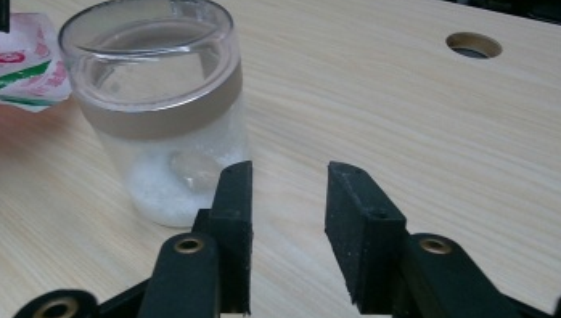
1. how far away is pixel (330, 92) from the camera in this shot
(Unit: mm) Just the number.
297
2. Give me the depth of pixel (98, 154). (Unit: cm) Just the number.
24.5
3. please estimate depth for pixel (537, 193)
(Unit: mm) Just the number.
227
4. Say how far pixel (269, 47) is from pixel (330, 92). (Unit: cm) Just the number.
9.0
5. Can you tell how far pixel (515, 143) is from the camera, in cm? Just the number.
25.7
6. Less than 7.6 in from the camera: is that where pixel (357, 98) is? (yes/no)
No
